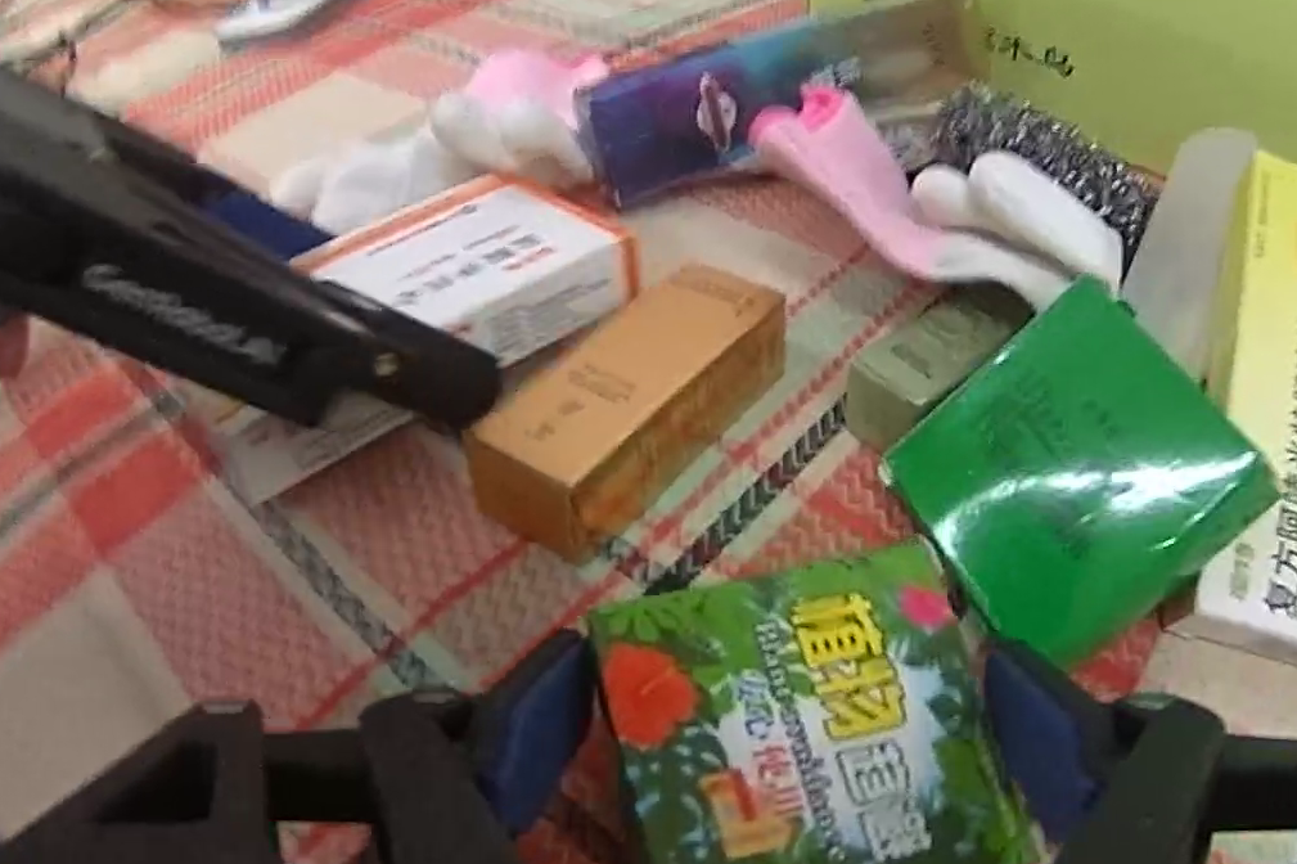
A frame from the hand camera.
How wide is the green packet near column 1079, row 477 where the fingers would close on it?
0.060m

Let me know the depth of the green packet near column 1079, row 477.
0.176m

